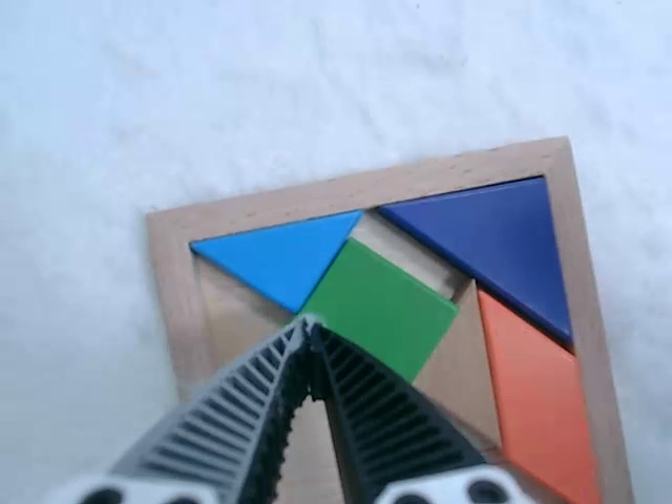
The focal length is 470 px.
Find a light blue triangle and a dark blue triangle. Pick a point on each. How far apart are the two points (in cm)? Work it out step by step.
Light blue triangle: pixel (278, 257), depth ~ 12.9 cm
Dark blue triangle: pixel (488, 236), depth ~ 13.4 cm
Gap in the image plane ~ 5.9 cm
Depth gap = 13.4 - 12.9 = 0.5 cm
Straight-line distance = sqrt(gap in the image plane**2 + depth gap**2) = sqrt(5.9**2 + 0.5**2) = 5.9 cm
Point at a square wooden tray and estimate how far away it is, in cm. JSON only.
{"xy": [169, 305], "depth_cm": 13.0}
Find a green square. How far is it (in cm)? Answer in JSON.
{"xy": [383, 307], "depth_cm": 12.9}
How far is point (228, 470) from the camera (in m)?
0.081
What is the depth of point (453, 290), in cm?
13.8
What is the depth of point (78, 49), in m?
0.134
